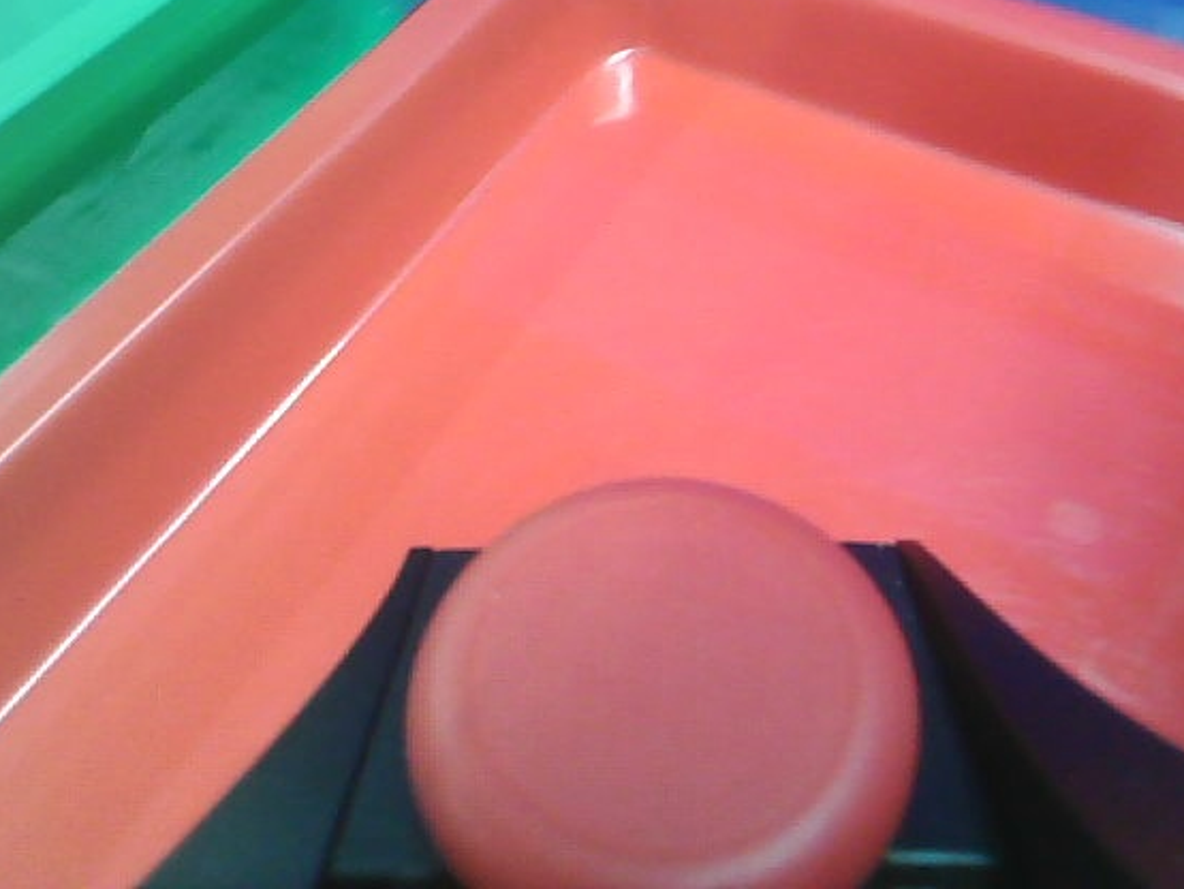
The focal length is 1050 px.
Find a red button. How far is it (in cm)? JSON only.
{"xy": [665, 695], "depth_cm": 7.7}
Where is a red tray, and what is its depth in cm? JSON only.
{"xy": [892, 248], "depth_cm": 22.5}
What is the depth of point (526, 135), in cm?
24.3
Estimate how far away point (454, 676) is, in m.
0.078
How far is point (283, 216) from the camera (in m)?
0.193
